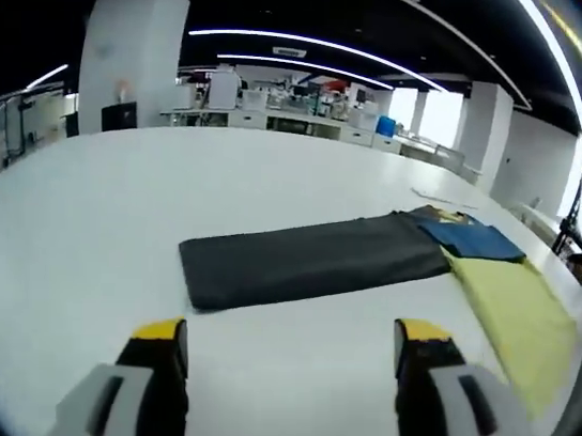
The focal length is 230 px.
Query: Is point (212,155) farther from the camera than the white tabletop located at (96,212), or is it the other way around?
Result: point (212,155)
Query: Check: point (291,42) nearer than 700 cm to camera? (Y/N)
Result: Y.
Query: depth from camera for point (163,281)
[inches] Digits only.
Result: 7
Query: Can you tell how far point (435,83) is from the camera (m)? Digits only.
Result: 4.45
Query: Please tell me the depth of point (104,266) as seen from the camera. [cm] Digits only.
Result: 16
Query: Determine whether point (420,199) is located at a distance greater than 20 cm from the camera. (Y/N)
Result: Y.
